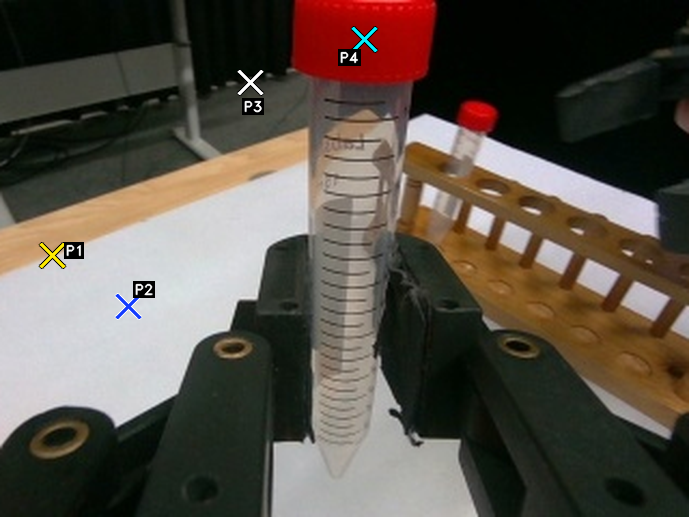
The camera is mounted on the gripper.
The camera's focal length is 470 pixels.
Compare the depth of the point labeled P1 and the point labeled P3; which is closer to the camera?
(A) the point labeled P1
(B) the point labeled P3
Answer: A
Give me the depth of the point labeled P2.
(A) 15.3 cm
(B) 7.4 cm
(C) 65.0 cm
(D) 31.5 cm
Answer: D
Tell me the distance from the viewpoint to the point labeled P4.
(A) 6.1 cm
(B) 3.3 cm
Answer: A
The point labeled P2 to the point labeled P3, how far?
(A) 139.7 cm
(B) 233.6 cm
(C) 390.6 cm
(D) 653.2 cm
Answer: B
